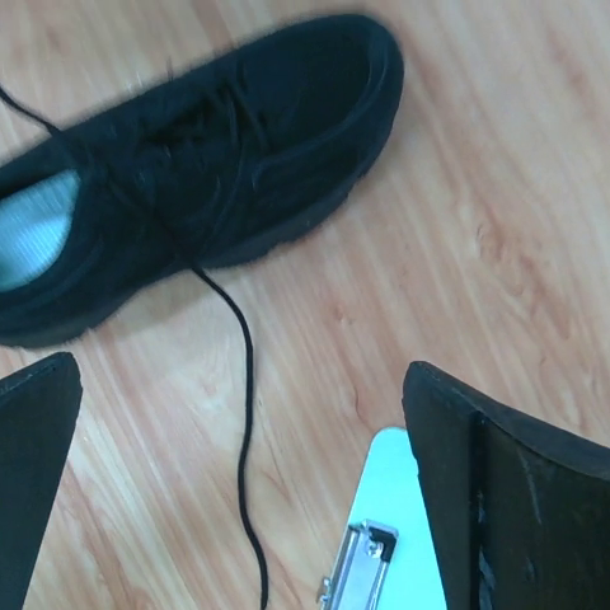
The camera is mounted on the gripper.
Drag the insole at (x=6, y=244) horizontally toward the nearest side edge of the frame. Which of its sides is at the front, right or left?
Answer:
left
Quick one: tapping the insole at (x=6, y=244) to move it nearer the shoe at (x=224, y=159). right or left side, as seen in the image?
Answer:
left
